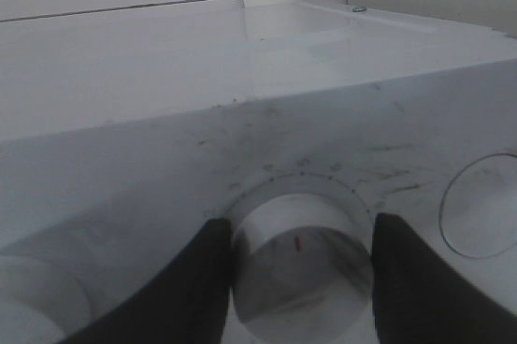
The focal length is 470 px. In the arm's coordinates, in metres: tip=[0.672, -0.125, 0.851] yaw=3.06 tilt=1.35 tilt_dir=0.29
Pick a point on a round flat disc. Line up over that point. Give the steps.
Round flat disc: pixel (491, 207)
Where the gripper would land: (300, 249)
Offset right in the image ≈ -0.007 m (measured in the arm's xy plane; from this camera angle, the point appears right of the landing spot)
Offset up in the image ≈ -0.011 m (measured in the arm's xy plane; from this camera angle, the point appears above the landing spot)
Image right, in the arm's axes = (cos(yaw), sin(yaw)) = (cos(3.06), sin(3.06)) = (-0.997, 0.082)
Image up, in the arm's axes = (-sin(yaw), cos(yaw)) = (-0.082, -0.997)
Move = offset right × image right + offset up × image up = -0.007 × (-0.997, 0.082) + (-0.011) × (-0.082, -0.997) = (0.008, 0.010) m
Target = tip + move = (0.672, -0.125) + (0.008, 0.010) = (0.680, -0.115) m
Length of the move = √(0.008² + 0.010²) = 0.013 m
Lined up to begin with (within 0.02 m)? 0.013 < 0.02, so yes
